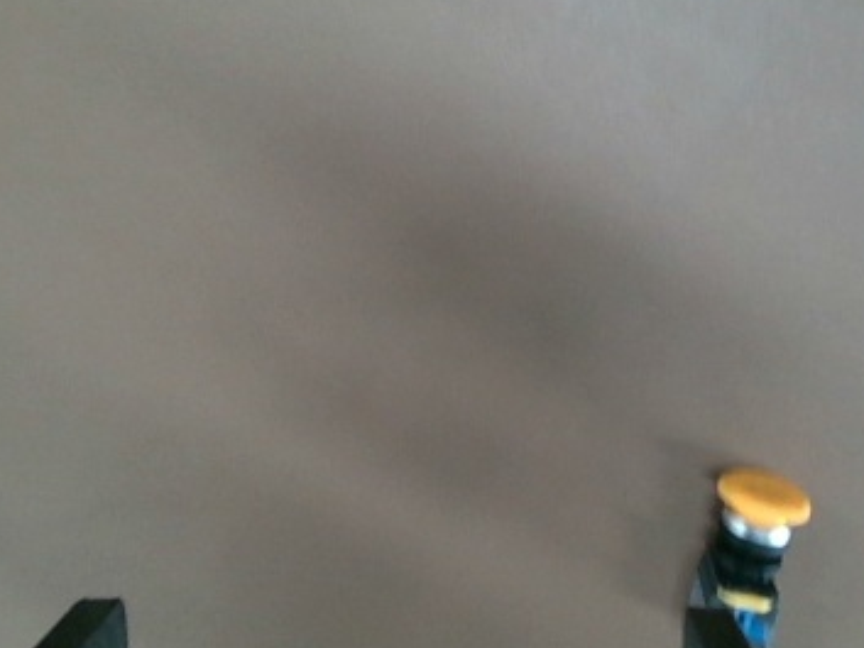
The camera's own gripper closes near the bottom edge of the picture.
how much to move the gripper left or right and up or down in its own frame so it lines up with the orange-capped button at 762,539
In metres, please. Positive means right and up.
0.132, -0.072
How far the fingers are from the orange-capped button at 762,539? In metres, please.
0.266
